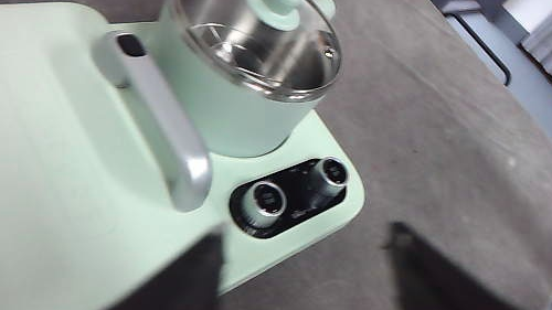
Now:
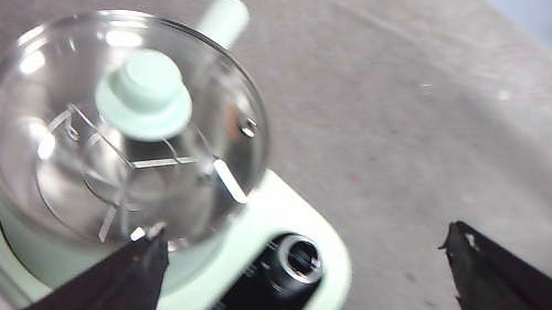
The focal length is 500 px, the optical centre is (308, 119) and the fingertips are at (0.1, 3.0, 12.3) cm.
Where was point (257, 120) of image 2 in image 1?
[335, 52]
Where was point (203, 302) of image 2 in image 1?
[257, 173]
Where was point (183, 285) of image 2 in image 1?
[245, 157]
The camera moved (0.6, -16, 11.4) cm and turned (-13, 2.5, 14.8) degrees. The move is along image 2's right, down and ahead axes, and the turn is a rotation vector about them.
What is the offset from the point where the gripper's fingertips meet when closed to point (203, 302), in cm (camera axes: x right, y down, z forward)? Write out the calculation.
Same point in image 1: (257, 173)
Lens distortion: small
Corrected for the turn = (257, 173) rotated by (13, -2.5, -14.8) degrees = (236, 74)
Disparity in y = 74 - 302 = -228 px
Pixels from centre = 74 - 119 = -45 px
Depth = (focal length × move down - pixels from centre × move ahead) / disparity = (500 × (-16) - (-45) × 11.4) / (-228) = (-8000 - (-513)) / (-228) = -7487 / (-228) = 32.8 cm
Right of the camera = (x - centre x) × depth / focal length = (203 - 308) × 32.8 / 500 = -6.9 cm
Down from the camera = (y - centre y) × depth / focal length = (302 - 119) × 32.8 / 500 = 12.0 cm
Offset = (right, down, depth) - fingertips = (-6.9, 12.0, 32.8) - (0.1, 3.0, 12.3) = (-7.0, 9.0, 20.5) cm
Between the fingers? no
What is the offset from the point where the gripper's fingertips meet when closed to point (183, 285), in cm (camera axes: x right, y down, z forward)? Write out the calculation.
Same point in image 1: (245, 157)
Lens distortion: small
Corrected for the turn = (245, 157) rotated by (13, -2.5, -14.8) degrees = (220, 62)
Disparity in y = 62 - 285 = -223 px
Pixels from centre = 62 - 119 = -57 px
Depth = (focal length × move down - pixels from centre × move ahead) / disparity = (500 × (-16) - (-57) × 11.4) / (-223) = (-8000 - (-649.8)) / (-223) = -7350.2 / (-223) = 33.0 cm
Right of the camera = (x - centre x) × depth / focal length = (183 - 308) × 33.0 / 500 = -8.2 cm
Down from the camera = (y - centre y) × depth / focal length = (285 - 119) × 33.0 / 500 = 11.0 cm
Offset = (right, down, depth) - fingertips = (-8.2, 11.0, 33.0) - (0.1, 3.0, 12.3) = (-8.3, 8.0, 20.7) cm
Between the fingers? no
